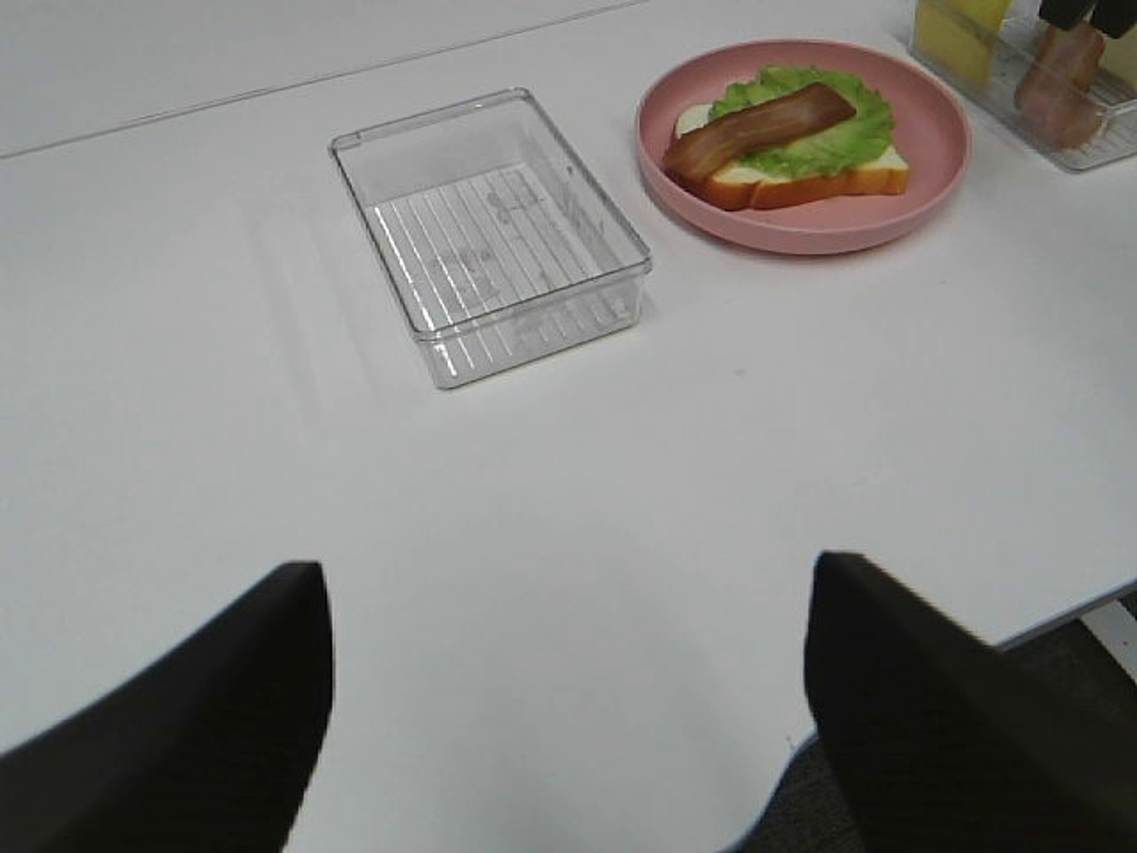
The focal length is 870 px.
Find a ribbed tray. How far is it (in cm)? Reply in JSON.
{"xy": [535, 327], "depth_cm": 46.5}
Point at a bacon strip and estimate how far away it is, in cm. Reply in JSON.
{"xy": [761, 123], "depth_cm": 55.8}
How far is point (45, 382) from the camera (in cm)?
48.5
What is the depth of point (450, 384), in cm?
47.0
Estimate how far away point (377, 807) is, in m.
0.34
